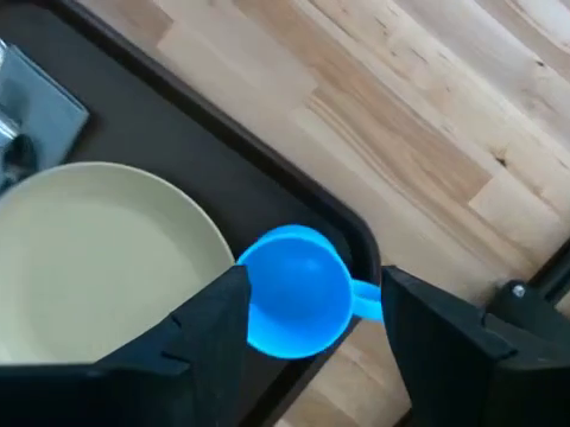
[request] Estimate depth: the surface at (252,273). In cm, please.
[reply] 27 cm, roughly.
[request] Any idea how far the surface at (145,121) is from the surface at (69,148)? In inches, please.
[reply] Straight line: 3 in.
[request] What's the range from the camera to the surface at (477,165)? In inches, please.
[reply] The camera is 14 in from the surface at (477,165).
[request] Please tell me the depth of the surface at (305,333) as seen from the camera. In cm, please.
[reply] It's roughly 27 cm from the lens.
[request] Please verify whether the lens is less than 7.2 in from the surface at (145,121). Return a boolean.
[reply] False
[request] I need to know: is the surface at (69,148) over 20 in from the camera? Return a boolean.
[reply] False
